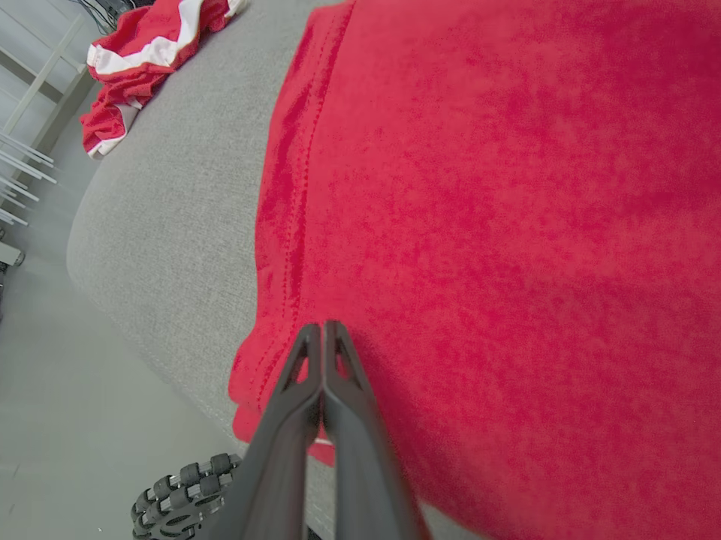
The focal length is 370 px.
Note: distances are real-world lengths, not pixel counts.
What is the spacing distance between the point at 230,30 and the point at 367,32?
24.7 cm

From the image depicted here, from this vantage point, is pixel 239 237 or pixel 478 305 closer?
pixel 478 305

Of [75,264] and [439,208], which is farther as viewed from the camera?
[75,264]

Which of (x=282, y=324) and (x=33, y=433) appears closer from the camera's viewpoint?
(x=282, y=324)

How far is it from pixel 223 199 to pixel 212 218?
1.3 centimetres

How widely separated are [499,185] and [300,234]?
2.50 inches

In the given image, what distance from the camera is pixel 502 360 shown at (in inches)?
3.71

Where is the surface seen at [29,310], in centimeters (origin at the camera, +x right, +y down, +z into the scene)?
(-149.4, 17.4, 148.1)

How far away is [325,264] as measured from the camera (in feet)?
0.405

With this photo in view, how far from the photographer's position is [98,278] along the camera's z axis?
309mm

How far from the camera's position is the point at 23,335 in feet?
4.690

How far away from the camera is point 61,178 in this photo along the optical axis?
196.3 centimetres

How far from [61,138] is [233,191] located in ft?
9.604

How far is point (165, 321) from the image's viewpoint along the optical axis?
0.226 metres

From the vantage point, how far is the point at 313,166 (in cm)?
13.2

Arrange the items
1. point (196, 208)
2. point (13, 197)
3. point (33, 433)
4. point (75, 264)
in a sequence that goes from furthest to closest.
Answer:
1. point (13, 197)
2. point (33, 433)
3. point (75, 264)
4. point (196, 208)

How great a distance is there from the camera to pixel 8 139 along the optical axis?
1.855 metres

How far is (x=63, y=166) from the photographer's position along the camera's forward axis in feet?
6.630

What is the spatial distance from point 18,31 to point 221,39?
3.006m

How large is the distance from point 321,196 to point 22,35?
3.260 metres

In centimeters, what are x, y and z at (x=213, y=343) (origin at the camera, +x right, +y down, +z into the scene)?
(-8.0, 4.0, 19.1)

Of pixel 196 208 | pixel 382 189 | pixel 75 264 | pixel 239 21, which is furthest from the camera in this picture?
pixel 75 264

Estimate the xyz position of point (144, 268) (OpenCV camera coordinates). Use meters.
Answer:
(-0.157, -0.002, 0.254)
